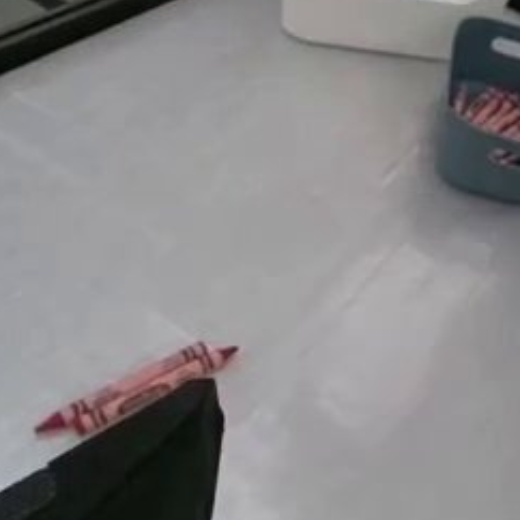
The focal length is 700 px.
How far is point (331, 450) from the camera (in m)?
0.367
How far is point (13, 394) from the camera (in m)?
0.350
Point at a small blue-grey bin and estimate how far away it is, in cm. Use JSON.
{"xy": [510, 59], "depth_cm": 60.1}
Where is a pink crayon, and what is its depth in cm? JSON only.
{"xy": [194, 362], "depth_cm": 37.7}
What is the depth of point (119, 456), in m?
0.078
